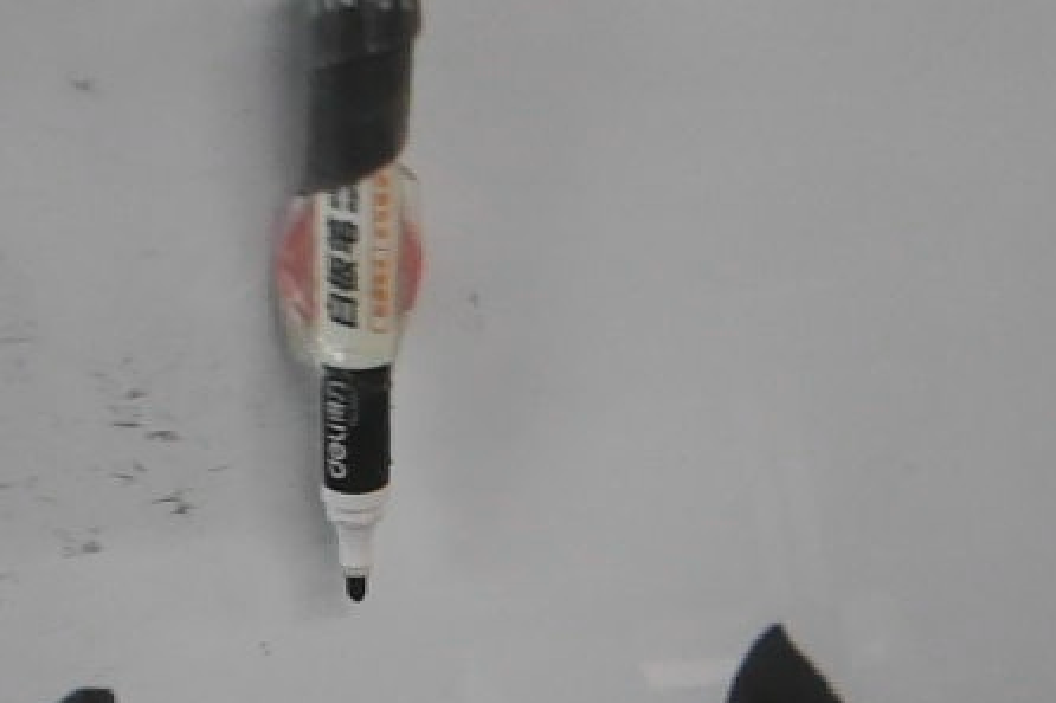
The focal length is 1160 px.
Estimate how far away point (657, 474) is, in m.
0.280
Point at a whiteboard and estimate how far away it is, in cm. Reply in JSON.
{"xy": [801, 332], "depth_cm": 26.8}
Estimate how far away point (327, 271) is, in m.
0.226
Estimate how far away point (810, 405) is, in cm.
27.7
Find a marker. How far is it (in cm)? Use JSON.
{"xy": [349, 249], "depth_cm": 22.2}
